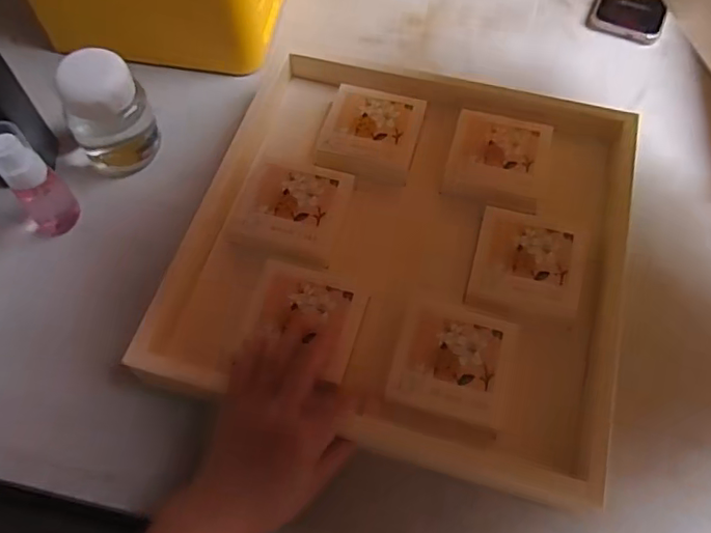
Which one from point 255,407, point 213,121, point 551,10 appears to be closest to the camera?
point 255,407

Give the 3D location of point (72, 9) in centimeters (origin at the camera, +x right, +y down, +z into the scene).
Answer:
(-28.8, -26.1, 59.4)

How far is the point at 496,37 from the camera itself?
67.8 cm

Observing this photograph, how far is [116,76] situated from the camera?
0.505 metres

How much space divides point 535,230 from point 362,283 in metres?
0.152

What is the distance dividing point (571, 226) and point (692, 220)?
0.446 feet

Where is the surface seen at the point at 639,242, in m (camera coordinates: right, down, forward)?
(0.261, -0.022, 0.537)

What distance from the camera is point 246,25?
1.984ft

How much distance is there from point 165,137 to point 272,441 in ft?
1.175

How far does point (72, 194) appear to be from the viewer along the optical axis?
553 millimetres

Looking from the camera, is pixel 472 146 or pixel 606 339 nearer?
pixel 606 339

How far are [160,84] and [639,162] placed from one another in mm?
490

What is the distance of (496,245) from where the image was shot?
48.0cm

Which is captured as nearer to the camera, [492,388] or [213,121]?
[492,388]

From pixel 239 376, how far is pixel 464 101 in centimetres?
33.5

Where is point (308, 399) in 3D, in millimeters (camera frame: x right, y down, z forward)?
(-32, 90, 396)

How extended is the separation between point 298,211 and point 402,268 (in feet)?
0.338

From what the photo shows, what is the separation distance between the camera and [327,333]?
43.9 cm

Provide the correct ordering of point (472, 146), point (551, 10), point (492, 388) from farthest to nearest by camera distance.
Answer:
1. point (551, 10)
2. point (472, 146)
3. point (492, 388)

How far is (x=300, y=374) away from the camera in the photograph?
0.409 m

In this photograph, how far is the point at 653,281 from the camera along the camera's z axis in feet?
1.725

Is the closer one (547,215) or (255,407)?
(255,407)

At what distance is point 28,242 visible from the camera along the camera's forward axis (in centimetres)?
54.8
